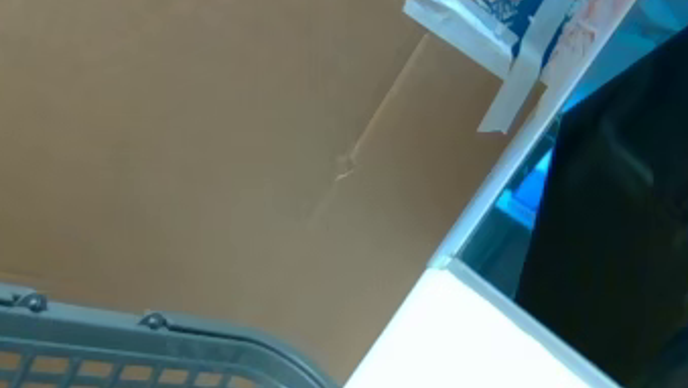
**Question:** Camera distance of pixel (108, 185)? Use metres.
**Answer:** 0.496 m

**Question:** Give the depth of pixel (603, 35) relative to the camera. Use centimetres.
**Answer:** 80.0 cm

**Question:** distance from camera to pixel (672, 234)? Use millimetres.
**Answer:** 719 mm

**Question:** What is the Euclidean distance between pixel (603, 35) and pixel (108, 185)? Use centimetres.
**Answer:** 58.7 cm

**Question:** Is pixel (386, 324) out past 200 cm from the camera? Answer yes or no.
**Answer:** no

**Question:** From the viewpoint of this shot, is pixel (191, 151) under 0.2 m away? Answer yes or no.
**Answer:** no

